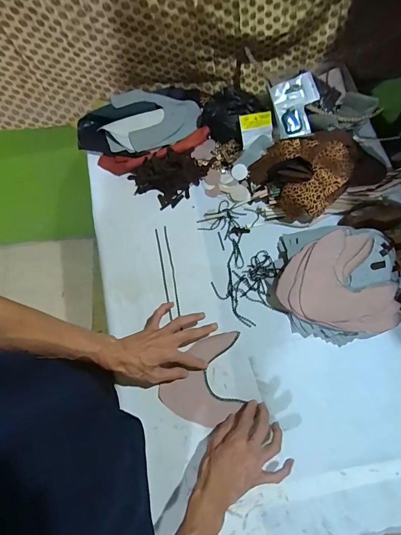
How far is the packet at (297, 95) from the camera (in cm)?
74.5
